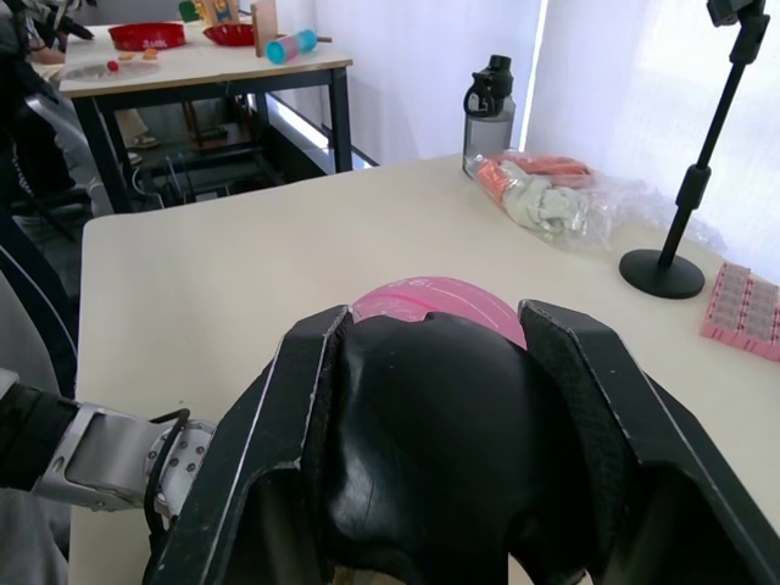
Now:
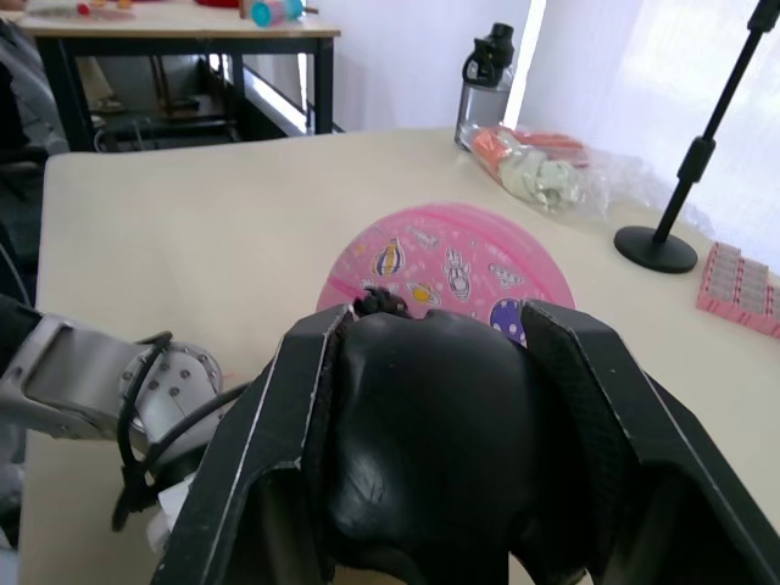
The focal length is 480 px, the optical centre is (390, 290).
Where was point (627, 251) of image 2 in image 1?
[631, 278]
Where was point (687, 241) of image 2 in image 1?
[695, 263]
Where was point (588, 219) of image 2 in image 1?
[593, 246]
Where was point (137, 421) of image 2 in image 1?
[160, 495]
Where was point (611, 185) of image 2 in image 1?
[613, 213]
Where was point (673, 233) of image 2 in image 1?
[680, 255]
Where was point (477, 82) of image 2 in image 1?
[478, 114]
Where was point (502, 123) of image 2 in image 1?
[508, 150]
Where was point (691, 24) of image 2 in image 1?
[688, 43]
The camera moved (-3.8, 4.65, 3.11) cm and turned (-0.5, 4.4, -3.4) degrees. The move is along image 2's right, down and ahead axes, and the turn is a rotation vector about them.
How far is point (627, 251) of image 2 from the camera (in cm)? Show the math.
In image 1: (631, 278)
Lens distortion: small
Without the rotation = (631, 278) rotated by (0.5, -4.4, 3.4) degrees = (587, 287)
Parallax in x = 587 − 627 = -40 px
Pixels from centre = 587 − 390 = 197 px
Depth = (focal length × move right − pixels from centre × move ahead) / parallax = (480 × (-3.8) − 197 × 3.11) / (-40) = (-1824 − 612.67) / (-40) = -2436.67 / (-40) = 60.9 cm
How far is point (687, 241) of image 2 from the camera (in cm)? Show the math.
In image 1: (695, 263)
Lens distortion: small
Without the rotation = (695, 263) rotated by (0.5, -4.4, 3.4) degrees = (647, 276)
Parallax in x = 647 − 687 = -40 px
Pixels from centre = 647 − 390 = 257 px
Depth = (focal length × move right − pixels from centre × move ahead) / parallax = (480 × (-3.8) − 257 × 3.11) / (-40) = (-1824 − 799.27) / (-40) = -2623.27 / (-40) = 65.6 cm
